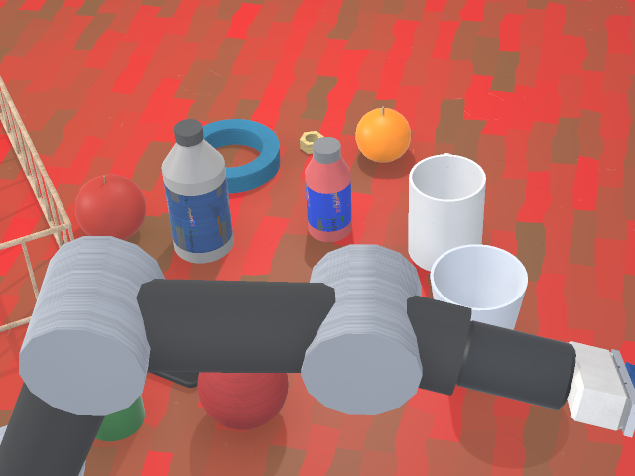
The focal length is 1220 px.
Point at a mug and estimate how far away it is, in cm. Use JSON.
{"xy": [444, 216], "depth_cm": 123.9}
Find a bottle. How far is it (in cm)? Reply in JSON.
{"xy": [196, 195], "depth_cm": 125.6}
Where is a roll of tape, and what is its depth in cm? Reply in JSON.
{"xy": [250, 138], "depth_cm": 146.3}
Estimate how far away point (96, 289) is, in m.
0.78
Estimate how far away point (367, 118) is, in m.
1.41
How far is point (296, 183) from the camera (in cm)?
141.5
